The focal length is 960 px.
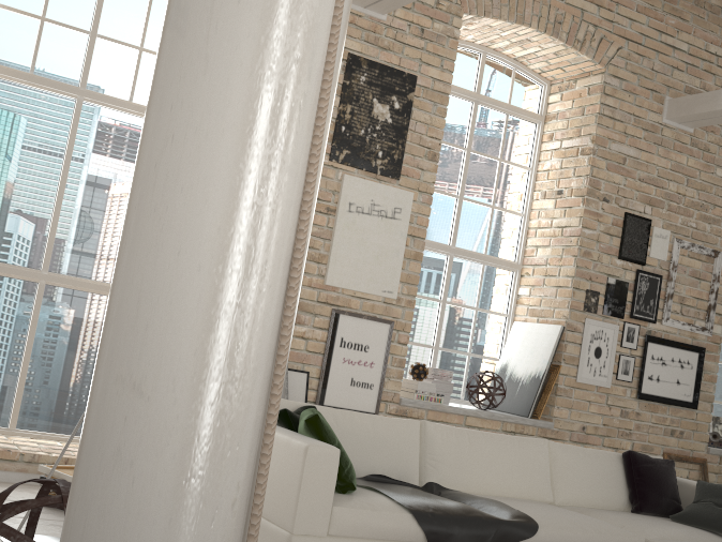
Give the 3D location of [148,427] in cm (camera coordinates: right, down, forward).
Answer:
(-24, 18, 109)

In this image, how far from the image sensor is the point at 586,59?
25.6 ft

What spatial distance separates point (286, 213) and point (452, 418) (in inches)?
241

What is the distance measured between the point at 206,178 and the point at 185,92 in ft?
0.37

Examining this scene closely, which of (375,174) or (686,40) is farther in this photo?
(686,40)

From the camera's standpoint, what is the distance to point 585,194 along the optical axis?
7.77 metres

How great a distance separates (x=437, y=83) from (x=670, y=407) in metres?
3.46

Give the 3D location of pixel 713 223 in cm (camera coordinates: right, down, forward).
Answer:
(306, -42, 850)

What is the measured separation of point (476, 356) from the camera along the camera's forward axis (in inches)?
318

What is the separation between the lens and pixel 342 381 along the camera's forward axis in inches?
262

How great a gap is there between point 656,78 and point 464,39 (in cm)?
166

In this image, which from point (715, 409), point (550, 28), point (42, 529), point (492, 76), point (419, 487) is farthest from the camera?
point (715, 409)

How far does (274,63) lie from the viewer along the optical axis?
3.73 feet

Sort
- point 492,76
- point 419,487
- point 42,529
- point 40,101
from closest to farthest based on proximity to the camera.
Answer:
point 42,529 → point 419,487 → point 40,101 → point 492,76

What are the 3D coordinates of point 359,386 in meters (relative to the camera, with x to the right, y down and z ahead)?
(-0.02, 0.80, 6.71)

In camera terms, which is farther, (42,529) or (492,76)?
(492,76)

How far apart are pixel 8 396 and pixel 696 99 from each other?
579cm

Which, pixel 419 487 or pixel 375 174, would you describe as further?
pixel 375 174

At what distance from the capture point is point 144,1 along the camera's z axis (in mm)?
6619

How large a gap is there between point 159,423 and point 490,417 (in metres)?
6.34

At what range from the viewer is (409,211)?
6.88 m

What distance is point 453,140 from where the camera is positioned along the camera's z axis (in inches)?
313

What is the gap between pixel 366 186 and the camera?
6.70 meters
